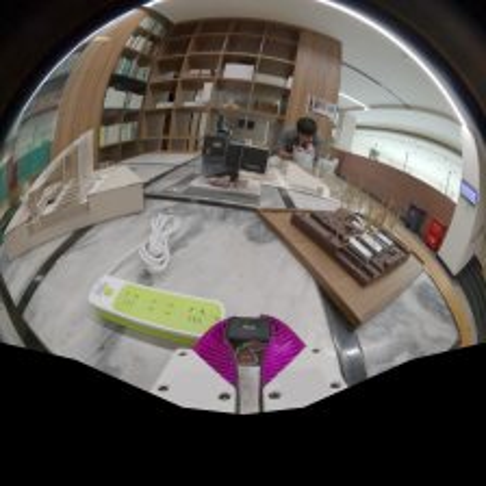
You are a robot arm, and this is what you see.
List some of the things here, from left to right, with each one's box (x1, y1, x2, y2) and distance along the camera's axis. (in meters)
- green white power strip: [89, 276, 226, 345]; 0.209 m
- wooden board: [258, 208, 423, 328]; 0.304 m
- white architectural model: [282, 161, 330, 197]; 1.068 m
- brown architectural model: [291, 208, 410, 286]; 0.392 m

